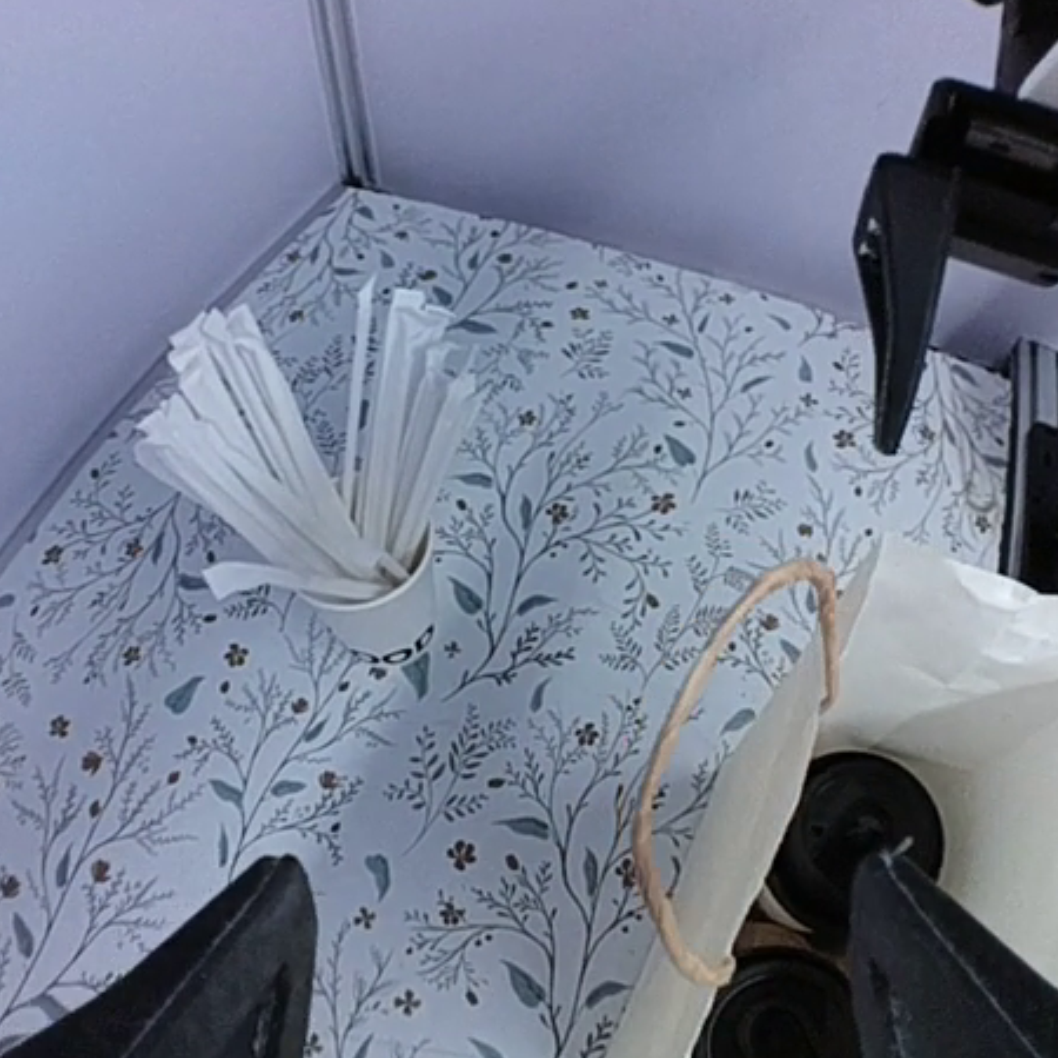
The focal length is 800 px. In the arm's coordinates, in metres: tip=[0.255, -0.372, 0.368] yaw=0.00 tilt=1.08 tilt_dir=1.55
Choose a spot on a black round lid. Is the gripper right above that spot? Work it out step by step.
Black round lid: at (864, 802)
Where the gripper would land: (554, 983)
Error right in the image ≈ 0.135 m
Error up in the image ≈ 0.069 m
Image right, in the arm's axes = (cos(yaw), sin(yaw)) = (cos(0.00), sin(0.00)) = (1.000, 0.000)
Image up, in the arm's axes = (-sin(yaw), cos(yaw)) = (0.000, 1.000)
Move = error right × image right + error up × image up = 0.135 × (1.000, 0.000) + 0.069 × (0.000, 1.000) = (0.135, 0.069) m
Target = tip + move = (0.255, -0.372) + (0.135, 0.069) = (0.390, -0.303) m
Distance to move = √(0.135² + 0.069²) = 0.152 m
Lined up (within 0.02 m)? 0.152 ≥ 0.02, so no
